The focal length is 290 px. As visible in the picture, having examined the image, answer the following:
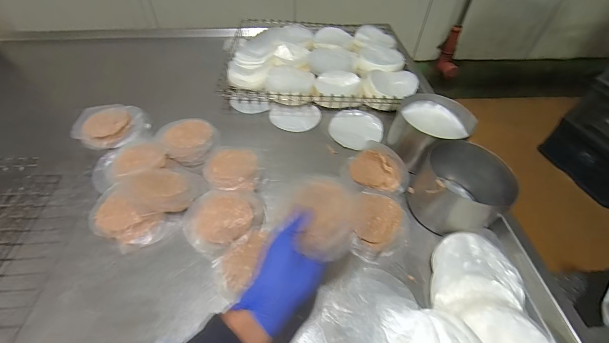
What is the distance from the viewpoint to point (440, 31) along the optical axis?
1940 millimetres

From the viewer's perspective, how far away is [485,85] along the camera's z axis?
2118 mm

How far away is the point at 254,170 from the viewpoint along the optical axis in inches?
21.75

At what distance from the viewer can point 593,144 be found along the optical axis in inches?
57.85

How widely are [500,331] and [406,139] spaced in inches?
13.77

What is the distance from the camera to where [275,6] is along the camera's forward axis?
1.883 m

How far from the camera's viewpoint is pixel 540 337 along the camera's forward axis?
37.2cm

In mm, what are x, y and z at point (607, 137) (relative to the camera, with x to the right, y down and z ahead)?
(1501, -168, 1416)

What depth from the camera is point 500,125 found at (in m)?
1.784

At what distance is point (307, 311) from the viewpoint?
0.422 meters

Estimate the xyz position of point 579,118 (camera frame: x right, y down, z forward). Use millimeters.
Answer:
(1439, -277, 1500)

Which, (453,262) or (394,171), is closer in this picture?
(453,262)

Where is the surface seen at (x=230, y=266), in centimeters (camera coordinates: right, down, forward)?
(-11.2, 14.3, 43.4)

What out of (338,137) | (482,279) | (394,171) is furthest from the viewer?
(338,137)

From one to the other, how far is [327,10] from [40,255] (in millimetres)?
2380

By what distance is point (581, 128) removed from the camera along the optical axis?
1494 millimetres

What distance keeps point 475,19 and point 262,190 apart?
6.751 ft

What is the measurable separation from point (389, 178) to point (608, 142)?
161.3 cm

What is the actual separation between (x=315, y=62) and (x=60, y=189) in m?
0.656

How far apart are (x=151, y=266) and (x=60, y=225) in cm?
19.4

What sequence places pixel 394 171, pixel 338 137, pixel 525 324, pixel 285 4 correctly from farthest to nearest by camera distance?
pixel 285 4 > pixel 338 137 > pixel 394 171 > pixel 525 324

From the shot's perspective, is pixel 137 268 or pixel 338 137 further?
pixel 338 137

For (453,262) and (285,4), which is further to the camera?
(285,4)
